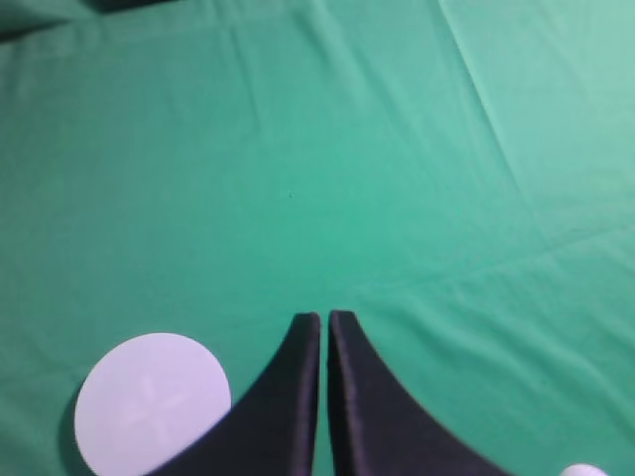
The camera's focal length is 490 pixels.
Q: How far away does the flat white round plate at pixel (152, 402) sit from the point where this was shot, in cm? Roughly is fine.
A: 40
Q: If I'm looking through this camera, how far away is the spot at pixel (136, 256), in cm? Roughly is fine.
A: 46
Q: Please report the distance between the lens and the spot at pixel (451, 104). In cm, please. Roughly is fine.
A: 51
Q: Depth estimate for the spot at pixel (66, 415), please. In cm, please. Roughly is fine.
A: 40
Q: For this image, determine the depth of the spot at pixel (89, 265). In cm, please. Roughly is fine.
A: 45
